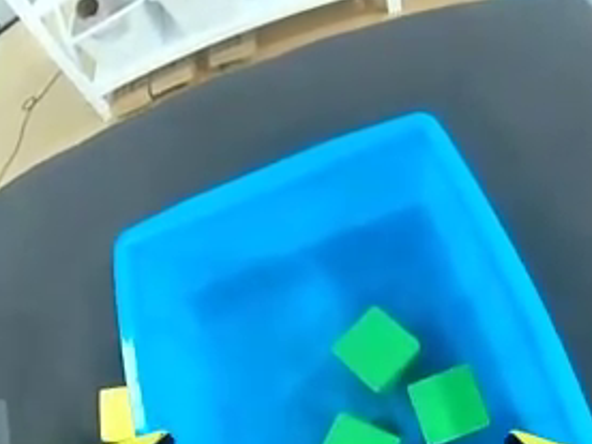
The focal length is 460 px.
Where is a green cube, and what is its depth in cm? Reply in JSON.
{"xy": [449, 402], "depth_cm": 18.8}
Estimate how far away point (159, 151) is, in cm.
32.5
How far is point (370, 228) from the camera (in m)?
0.259
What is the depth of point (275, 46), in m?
1.415
